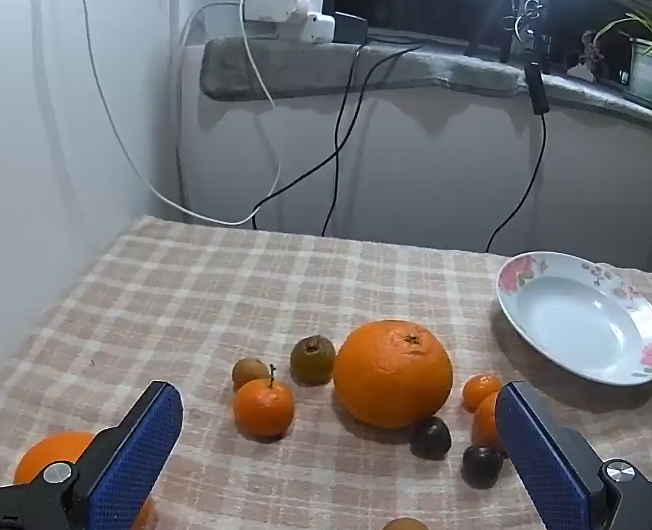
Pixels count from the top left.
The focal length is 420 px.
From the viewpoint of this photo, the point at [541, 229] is 58.4 centimetres away.
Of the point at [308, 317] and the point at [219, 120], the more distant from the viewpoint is the point at [219, 120].
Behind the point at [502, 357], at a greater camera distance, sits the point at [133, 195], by 16.3 centimetres.
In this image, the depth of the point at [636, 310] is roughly 32.2 centimetres.
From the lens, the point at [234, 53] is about 48.7 centimetres away.
